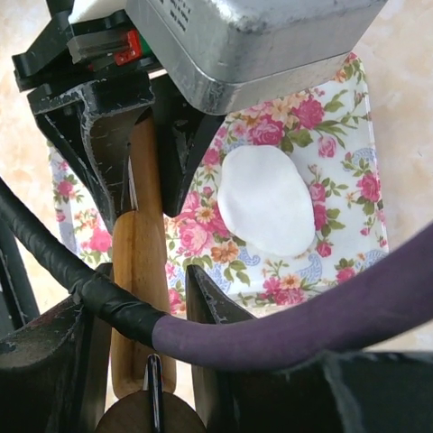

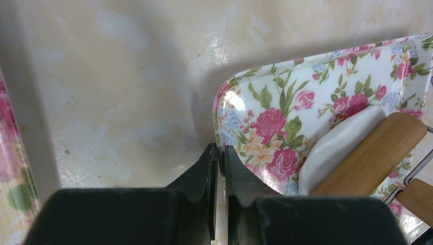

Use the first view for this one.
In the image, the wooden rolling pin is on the left.
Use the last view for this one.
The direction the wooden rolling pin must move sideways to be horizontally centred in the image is left.
